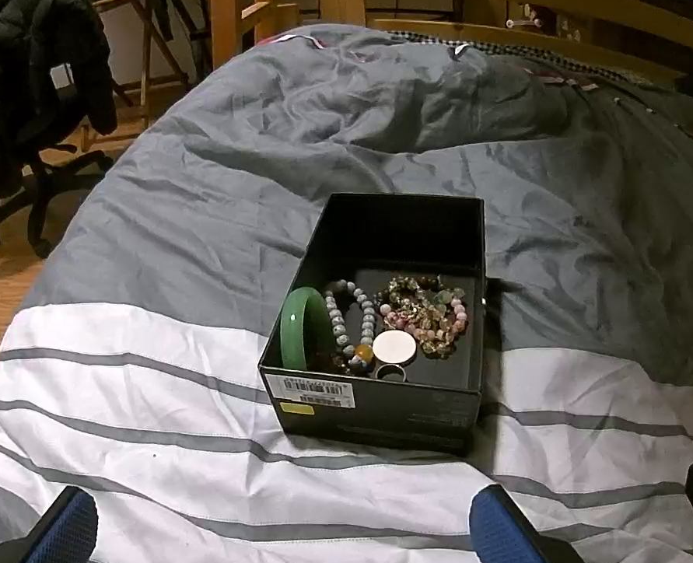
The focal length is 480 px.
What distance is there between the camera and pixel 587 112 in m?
0.594

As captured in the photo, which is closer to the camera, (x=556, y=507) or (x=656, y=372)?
(x=556, y=507)

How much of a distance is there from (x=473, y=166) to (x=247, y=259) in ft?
0.834

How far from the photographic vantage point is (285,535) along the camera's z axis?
0.220 m

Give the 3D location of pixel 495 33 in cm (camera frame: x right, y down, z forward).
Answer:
(33.8, -55.6, 92.7)

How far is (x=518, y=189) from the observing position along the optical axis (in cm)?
45.2

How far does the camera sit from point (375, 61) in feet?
1.697

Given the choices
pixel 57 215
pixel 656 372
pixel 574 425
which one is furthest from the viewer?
pixel 57 215

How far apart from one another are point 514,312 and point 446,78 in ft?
0.959

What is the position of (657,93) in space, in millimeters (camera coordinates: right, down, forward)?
(575, -369, 701)

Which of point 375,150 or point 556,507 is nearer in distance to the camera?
point 556,507

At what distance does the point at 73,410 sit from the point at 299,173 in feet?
0.970

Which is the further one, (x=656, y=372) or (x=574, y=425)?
(x=656, y=372)

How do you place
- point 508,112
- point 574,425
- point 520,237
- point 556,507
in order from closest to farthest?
point 556,507
point 574,425
point 520,237
point 508,112

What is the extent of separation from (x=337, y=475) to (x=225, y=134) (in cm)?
38.2

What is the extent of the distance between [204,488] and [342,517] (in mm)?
79

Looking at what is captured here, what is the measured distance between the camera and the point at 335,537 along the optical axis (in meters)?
0.219

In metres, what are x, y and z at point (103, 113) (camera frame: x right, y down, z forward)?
(-0.749, -0.575, 1.344)

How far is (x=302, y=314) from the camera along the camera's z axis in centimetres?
26.5

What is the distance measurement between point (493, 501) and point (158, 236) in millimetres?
382

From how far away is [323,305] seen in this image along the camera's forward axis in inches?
11.70

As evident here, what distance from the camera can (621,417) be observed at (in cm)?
27.3

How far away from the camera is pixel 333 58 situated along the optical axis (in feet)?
1.866
